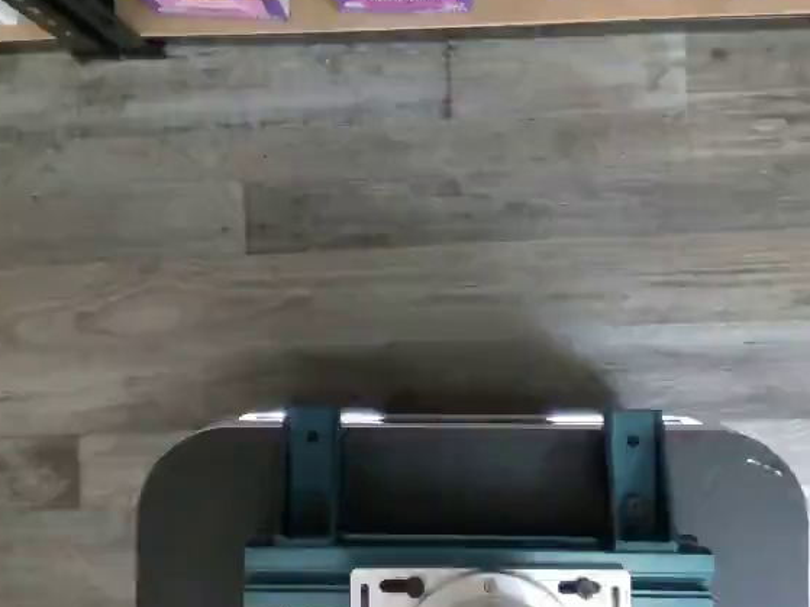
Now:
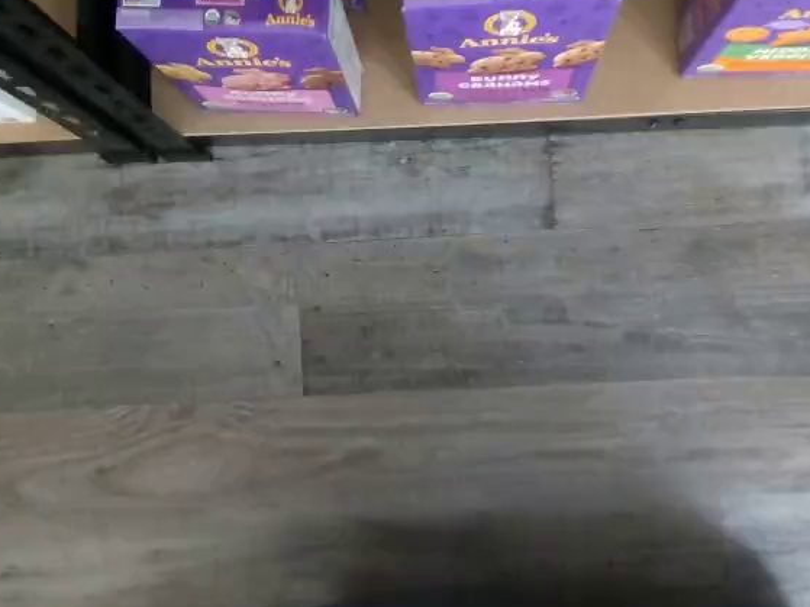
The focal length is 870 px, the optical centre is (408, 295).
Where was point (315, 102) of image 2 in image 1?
[250, 9]
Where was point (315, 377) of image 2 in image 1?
[256, 240]
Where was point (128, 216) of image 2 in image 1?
[96, 105]
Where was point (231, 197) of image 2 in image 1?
[183, 90]
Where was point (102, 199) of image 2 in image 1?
[74, 91]
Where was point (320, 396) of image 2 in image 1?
[260, 255]
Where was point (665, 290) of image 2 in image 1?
[537, 169]
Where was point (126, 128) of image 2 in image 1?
[95, 29]
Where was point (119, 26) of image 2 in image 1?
out of view
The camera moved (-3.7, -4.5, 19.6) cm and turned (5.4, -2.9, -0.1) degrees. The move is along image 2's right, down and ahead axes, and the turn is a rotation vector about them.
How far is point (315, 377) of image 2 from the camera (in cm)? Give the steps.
Same point in image 1: (256, 240)
Lens distortion: small
With the camera's turn undone = (256, 240) rotated by (-5.4, 2.9, 0.1) degrees = (301, 322)
Shift in y = 322 - 377 = -55 px
Pixels from centre = 322 - 295 = 27 px
Depth = (focal length × move down - pixels from centre × move ahead) / shift = (870 × (-4.5) - 27 × 19.6) / (-55) = (-3915 - 529.2) / (-55) = -4444.2 / (-55) = 80.8 cm
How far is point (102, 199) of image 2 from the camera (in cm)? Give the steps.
Same point in image 1: (74, 91)
Lens distortion: small
With the camera's turn undone = (74, 91) rotated by (-5.4, 2.9, 0.1) degrees = (129, 178)
Shift in x = 129 - 102 = 27 px
Pixels from centre = 129 - 408 = -279 px
Depth = (focal length × move right - pixels from centre × move ahead) / shift = (870 × (-3.7) - (-279) × 19.6) / 27 = (-3219 - (-5468.4)) / 27 = 2249.4 / 27 = 83.3 cm
